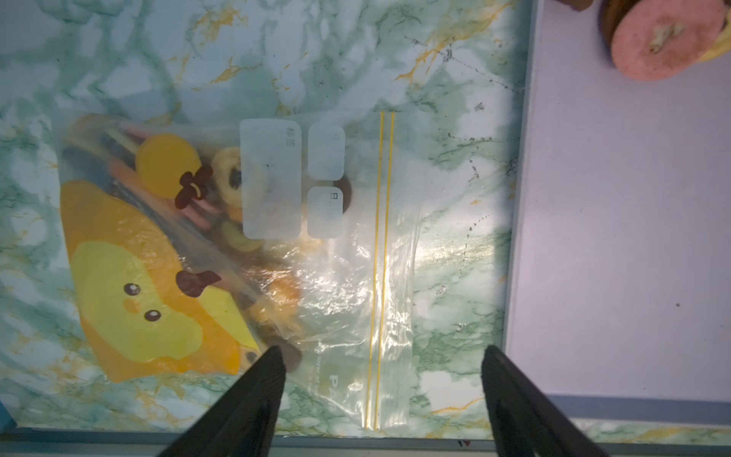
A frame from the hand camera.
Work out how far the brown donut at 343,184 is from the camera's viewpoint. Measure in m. 0.147 metres
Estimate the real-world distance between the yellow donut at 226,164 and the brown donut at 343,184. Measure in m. 0.065 metres
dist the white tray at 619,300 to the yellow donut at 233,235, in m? 0.240 metres
